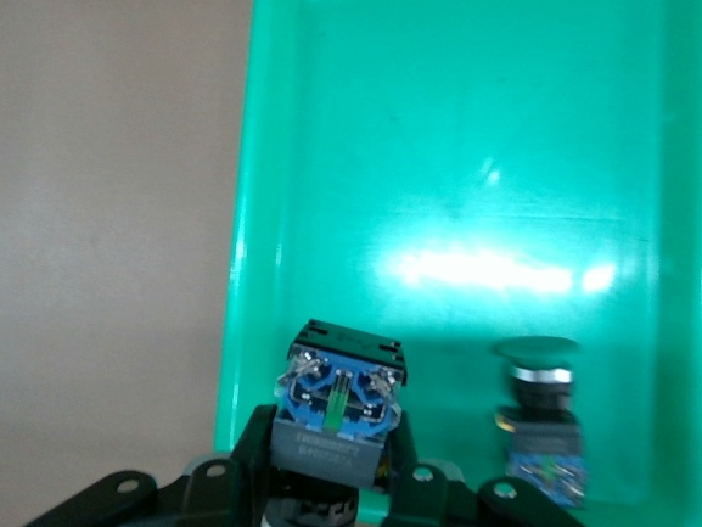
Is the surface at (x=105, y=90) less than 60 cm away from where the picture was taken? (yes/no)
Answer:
yes
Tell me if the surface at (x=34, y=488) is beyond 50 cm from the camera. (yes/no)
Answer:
no
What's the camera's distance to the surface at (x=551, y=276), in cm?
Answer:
around 25.5 cm
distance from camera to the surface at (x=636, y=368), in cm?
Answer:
around 24.1 cm
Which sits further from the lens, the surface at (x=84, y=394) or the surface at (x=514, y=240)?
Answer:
the surface at (x=84, y=394)
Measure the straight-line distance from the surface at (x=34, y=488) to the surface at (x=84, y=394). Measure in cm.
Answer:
around 7.3 cm
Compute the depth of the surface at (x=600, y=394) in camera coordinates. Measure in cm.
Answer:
around 24.4 cm
